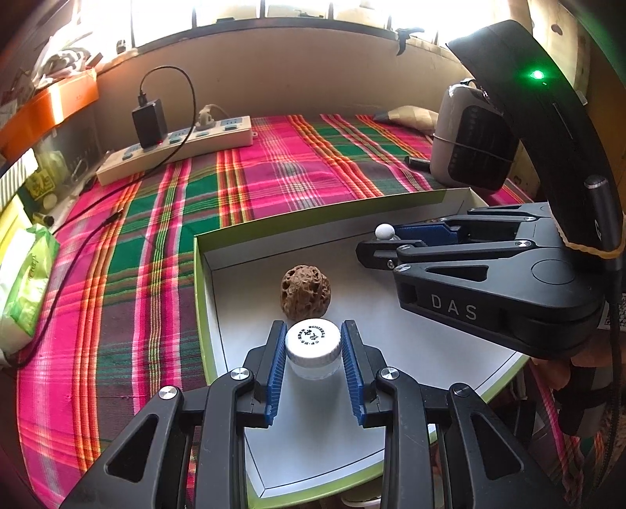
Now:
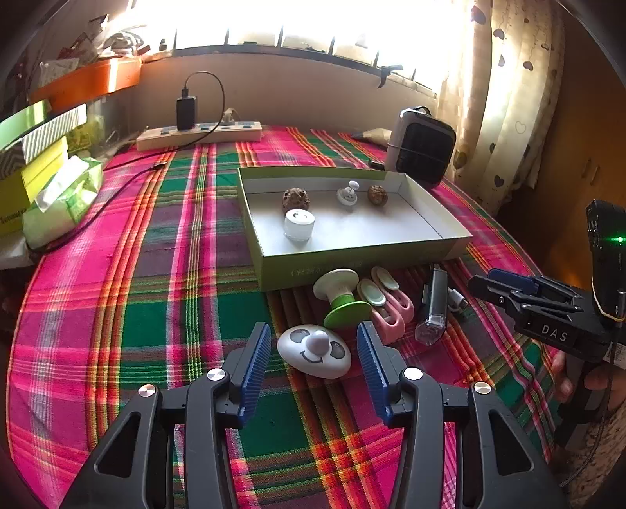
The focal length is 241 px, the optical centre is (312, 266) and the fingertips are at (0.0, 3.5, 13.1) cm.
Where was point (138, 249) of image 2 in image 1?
[94, 390]
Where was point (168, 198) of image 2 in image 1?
[118, 286]
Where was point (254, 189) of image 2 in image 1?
[232, 259]
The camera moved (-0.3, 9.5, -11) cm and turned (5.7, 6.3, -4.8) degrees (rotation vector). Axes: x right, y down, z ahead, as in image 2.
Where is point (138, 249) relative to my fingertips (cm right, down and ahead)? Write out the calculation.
Match in image 1: (94, 390)
Lens distortion: too large to triangulate
Depth ≈ 17.9 cm
Right of the camera ≈ -15.9 cm
Down from the camera ≈ -1.6 cm
Offset = (right, down, depth) − fingertips = (-15.9, -1.6, 17.9) − (0.0, 3.5, 13.1) = (-15.9, -5.1, 4.8) cm
Between the fingers? no
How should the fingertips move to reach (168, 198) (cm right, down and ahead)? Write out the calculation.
Match in image 1: (118, 286)
Lens distortion: too large to triangulate
Depth ≈ 23.8 cm
Right of the camera ≈ -16.8 cm
Down from the camera ≈ -7.9 cm
Offset = (right, down, depth) − fingertips = (-16.8, -7.9, 23.8) − (0.0, 3.5, 13.1) = (-16.8, -11.4, 10.7) cm
Between the fingers? no
